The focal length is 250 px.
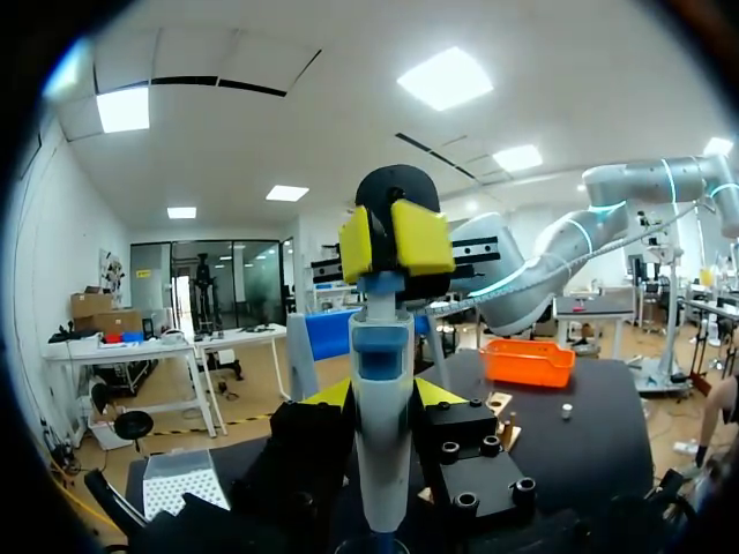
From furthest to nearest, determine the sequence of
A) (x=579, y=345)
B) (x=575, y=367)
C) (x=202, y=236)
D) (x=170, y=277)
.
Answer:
(x=202, y=236)
(x=170, y=277)
(x=579, y=345)
(x=575, y=367)

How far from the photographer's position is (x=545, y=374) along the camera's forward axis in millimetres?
523

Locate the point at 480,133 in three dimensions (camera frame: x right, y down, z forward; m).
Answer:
(1.107, -1.720, 2.153)

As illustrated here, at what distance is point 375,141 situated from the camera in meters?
2.397

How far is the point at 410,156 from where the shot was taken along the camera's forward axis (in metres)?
2.772

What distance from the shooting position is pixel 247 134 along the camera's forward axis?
1.849 m

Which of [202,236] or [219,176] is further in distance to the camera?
[202,236]

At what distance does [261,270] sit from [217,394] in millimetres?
4051

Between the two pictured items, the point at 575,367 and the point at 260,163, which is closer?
the point at 575,367

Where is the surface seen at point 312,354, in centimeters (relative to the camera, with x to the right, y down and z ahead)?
(-9.8, 9.5, 33.3)

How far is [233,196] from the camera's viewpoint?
3339 mm

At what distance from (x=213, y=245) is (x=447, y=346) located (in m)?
5.434

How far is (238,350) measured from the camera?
378.2 cm

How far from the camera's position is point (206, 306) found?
2426mm

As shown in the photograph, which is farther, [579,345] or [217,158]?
[217,158]

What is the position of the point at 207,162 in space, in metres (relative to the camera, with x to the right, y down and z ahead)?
(-2.086, -1.521, 2.101)

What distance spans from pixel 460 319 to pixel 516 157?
3365 millimetres

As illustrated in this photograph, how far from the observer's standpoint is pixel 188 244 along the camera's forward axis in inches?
171.54

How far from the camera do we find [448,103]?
63.53 inches

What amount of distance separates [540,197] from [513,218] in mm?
957

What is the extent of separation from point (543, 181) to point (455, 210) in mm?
2249

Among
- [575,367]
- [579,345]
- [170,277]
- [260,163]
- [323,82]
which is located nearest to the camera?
[575,367]

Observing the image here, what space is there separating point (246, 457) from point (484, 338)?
3.656m
